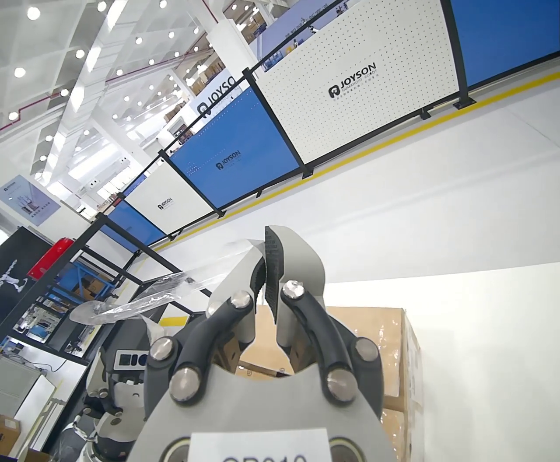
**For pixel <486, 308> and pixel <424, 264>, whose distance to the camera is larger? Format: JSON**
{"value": "pixel <424, 264>"}

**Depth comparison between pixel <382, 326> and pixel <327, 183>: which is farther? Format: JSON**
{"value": "pixel <327, 183>"}

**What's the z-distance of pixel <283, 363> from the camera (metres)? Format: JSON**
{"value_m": 0.318}

